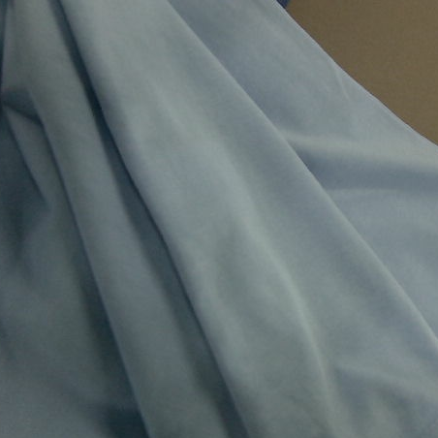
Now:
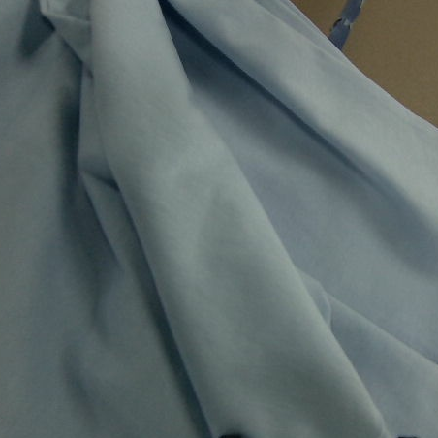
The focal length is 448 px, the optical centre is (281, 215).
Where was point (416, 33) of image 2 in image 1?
[356, 3]
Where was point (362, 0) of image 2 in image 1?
out of view
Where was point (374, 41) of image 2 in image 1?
[316, 6]
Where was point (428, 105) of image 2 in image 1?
[367, 71]
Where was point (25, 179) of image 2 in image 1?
out of view
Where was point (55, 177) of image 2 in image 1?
out of view
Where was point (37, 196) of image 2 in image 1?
out of view
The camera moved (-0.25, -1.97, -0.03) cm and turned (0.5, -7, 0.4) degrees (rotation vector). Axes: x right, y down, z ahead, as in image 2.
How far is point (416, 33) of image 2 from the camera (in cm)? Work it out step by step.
In image 1: (356, 3)
Lens distortion: small
With the camera's turn undone = (356, 3) rotated by (-0.5, 7, -0.4) degrees = (412, 1)
Parallax in y = 1 − 33 = -32 px
Pixels from centre = 1 − 215 = -214 px
Depth = (focal length × move down − pixels from centre × move ahead) ÷ parallax = (448 × (-1.97) − (-214) × (-0.03)) ÷ (-32) = (-882.56 − 6.42) ÷ (-32) = -888.98 ÷ (-32) = 27.8 cm
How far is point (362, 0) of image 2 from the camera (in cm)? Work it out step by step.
In image 1: out of view, so can't triangulate
Depth ≈ 27.0 cm
